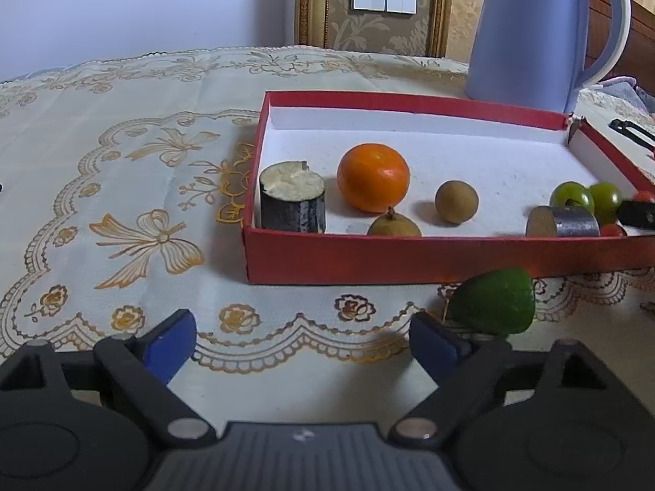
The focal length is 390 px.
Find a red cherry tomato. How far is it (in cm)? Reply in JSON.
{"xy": [611, 233], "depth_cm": 18.5}
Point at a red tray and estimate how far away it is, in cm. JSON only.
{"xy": [513, 152], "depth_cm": 31.1}
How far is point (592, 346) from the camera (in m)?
0.150
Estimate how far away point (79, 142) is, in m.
0.308
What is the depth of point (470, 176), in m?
0.273
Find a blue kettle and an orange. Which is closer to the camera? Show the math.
Blue kettle: pixel (530, 42), depth ~ 35.1 cm
Orange: pixel (373, 176), depth ~ 21.3 cm
Comparison: 21.3 < 35.1
Closer to the camera: orange
